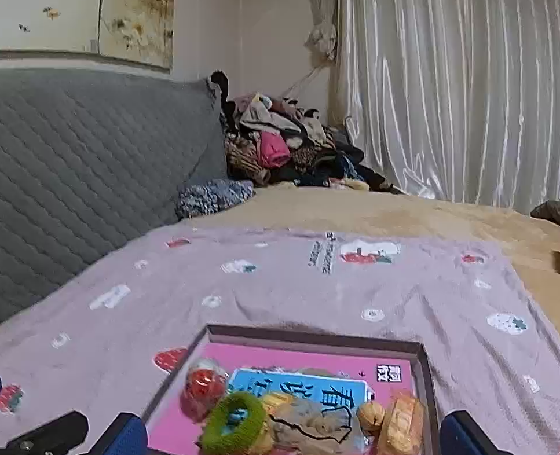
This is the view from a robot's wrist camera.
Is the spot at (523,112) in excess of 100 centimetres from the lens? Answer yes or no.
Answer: yes
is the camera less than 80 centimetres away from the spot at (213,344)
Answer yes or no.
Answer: yes
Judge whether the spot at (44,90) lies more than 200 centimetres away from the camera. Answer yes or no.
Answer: no
